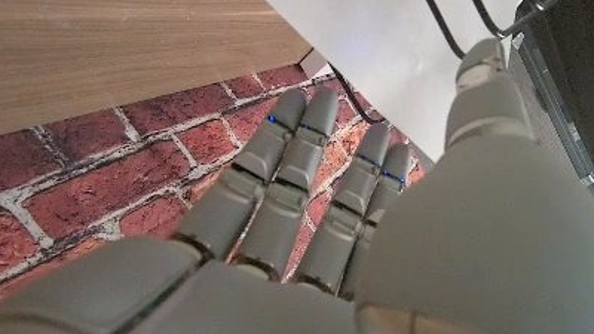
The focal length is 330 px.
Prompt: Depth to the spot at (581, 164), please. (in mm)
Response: ~1572 millimeters

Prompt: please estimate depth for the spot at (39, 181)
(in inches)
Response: ~16.2 inches

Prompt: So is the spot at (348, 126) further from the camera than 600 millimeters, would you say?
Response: Yes

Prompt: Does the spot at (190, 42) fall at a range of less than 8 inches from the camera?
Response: No

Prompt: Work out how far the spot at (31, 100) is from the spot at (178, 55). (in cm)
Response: ~15.9 centimeters

